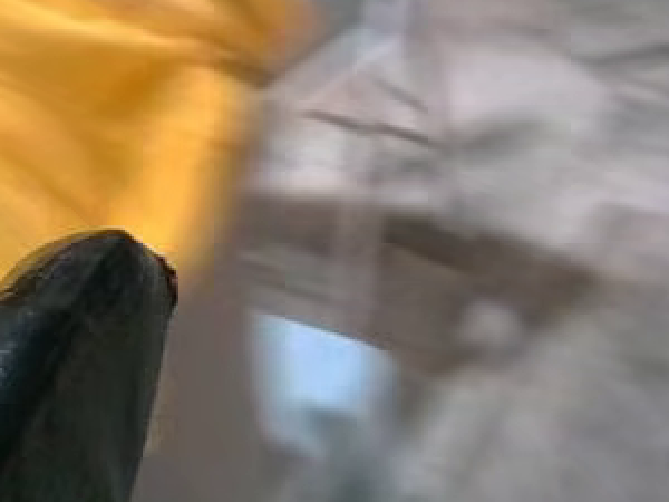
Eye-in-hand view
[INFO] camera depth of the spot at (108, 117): 39.5 centimetres
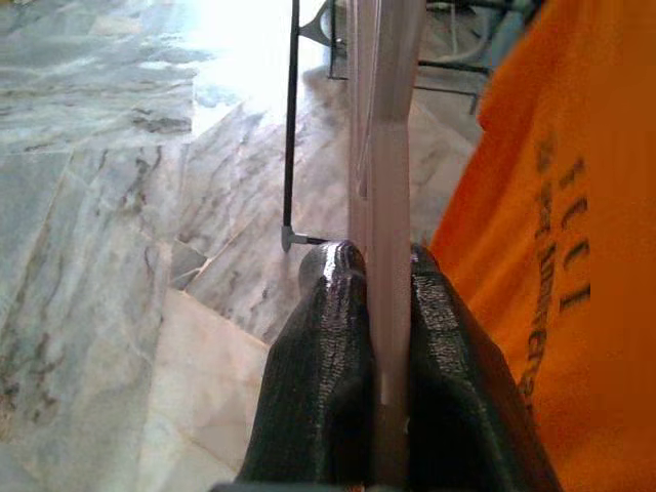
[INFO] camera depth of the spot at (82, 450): 71.8 centimetres
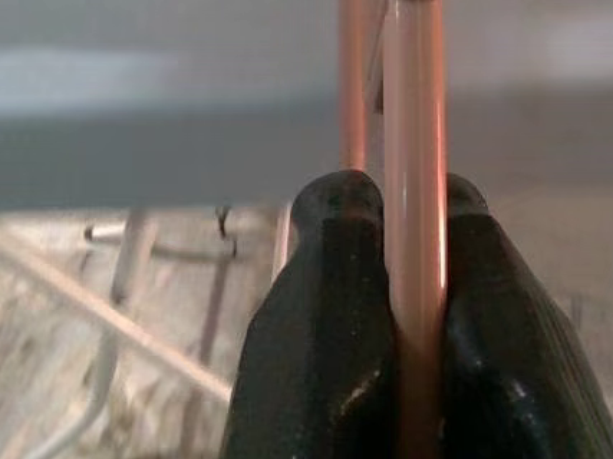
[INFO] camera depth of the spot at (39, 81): 17.5 centimetres
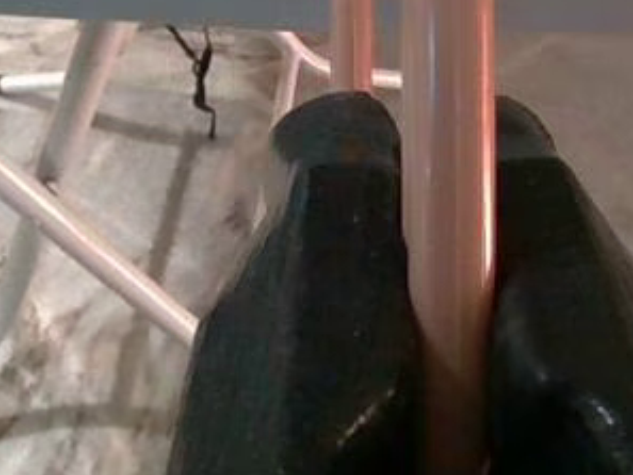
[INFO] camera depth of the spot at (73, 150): 58.5 centimetres
